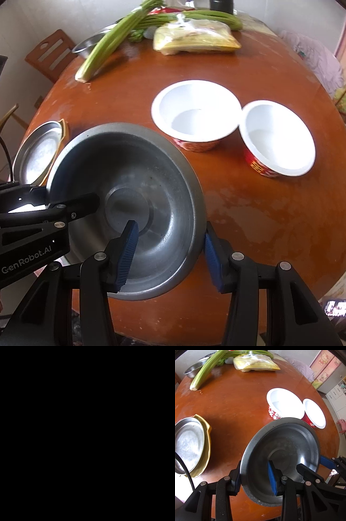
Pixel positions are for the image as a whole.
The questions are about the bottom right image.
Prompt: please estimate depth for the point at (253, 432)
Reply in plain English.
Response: 7.8 inches, roughly.

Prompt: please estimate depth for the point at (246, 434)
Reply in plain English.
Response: 7.6 inches, roughly.

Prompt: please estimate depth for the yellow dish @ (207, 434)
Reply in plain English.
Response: 4.8 inches, roughly.

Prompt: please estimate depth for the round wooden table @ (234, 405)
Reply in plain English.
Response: 8.4 inches, roughly.

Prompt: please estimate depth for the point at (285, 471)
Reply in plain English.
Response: 5.4 inches, roughly.

